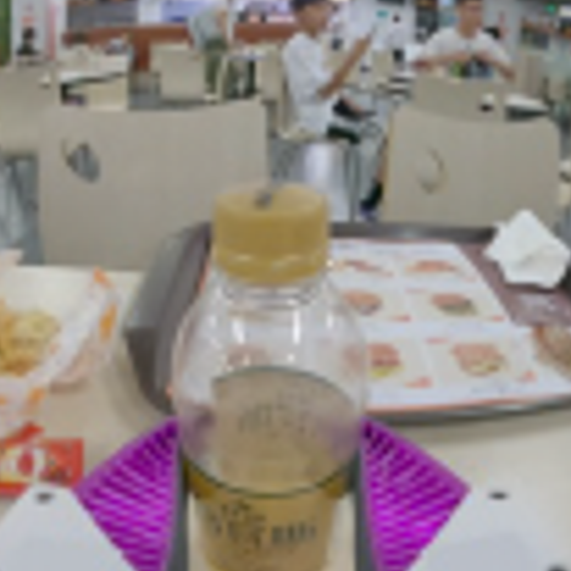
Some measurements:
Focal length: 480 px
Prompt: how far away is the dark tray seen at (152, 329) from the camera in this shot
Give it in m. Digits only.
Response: 0.338

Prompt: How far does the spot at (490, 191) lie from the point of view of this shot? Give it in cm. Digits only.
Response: 68.9

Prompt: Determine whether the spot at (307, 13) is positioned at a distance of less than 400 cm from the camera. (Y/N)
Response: Y

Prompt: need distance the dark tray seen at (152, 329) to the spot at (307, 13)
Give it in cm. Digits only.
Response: 219.0

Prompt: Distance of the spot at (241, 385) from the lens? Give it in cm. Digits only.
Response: 10.4

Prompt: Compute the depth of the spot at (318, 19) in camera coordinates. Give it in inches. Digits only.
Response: 82.0

